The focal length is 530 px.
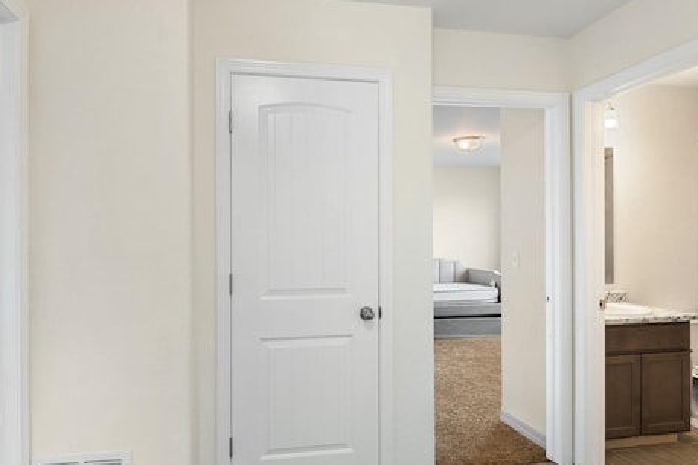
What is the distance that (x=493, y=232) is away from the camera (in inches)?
372

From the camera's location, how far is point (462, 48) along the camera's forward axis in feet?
9.73

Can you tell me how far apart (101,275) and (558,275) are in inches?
94.6

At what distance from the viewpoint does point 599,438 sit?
2968mm

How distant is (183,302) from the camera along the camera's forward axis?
2024 mm

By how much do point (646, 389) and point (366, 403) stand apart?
73.5 inches

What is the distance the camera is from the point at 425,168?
2618mm

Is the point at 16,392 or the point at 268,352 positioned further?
the point at 268,352

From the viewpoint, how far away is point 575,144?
3025 millimetres

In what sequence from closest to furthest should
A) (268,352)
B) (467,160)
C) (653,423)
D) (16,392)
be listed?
(16,392) < (268,352) < (653,423) < (467,160)

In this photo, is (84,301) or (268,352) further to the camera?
(268,352)

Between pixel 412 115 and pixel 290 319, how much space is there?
3.80 feet

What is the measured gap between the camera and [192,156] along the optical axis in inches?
88.0

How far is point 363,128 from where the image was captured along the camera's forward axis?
2556 millimetres

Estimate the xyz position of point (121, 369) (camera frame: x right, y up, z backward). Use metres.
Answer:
(-0.86, -0.52, -1.95)

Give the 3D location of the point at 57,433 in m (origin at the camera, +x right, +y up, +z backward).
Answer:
(-1.08, -0.74, -1.90)

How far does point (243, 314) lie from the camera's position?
242 centimetres

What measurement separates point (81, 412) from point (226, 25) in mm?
1745

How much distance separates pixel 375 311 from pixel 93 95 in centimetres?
154

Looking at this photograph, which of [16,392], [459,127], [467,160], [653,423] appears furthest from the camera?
[467,160]

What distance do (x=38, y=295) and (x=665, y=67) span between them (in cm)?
279

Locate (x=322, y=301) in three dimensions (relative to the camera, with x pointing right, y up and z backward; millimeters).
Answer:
(-129, -327, -2505)

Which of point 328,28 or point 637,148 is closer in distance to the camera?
point 328,28
